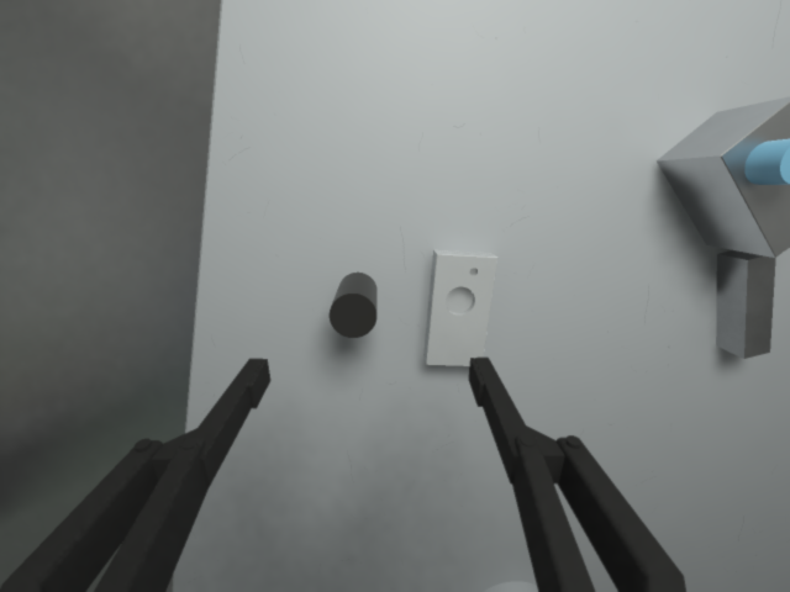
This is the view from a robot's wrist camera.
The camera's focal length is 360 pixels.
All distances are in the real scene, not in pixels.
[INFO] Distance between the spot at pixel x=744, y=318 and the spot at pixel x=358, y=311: 28.7 cm
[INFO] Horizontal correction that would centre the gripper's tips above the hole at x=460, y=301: 6.4 cm
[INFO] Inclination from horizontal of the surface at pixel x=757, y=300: 0°
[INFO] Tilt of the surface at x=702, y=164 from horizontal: 90°
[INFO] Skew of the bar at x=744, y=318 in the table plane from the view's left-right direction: 75°
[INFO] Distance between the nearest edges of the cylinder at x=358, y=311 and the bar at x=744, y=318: 26.2 cm
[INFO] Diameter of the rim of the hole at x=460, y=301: 2.2 cm
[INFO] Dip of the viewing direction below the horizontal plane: 73°
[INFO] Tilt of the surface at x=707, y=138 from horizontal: 90°
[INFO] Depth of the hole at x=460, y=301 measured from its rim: 0.6 cm
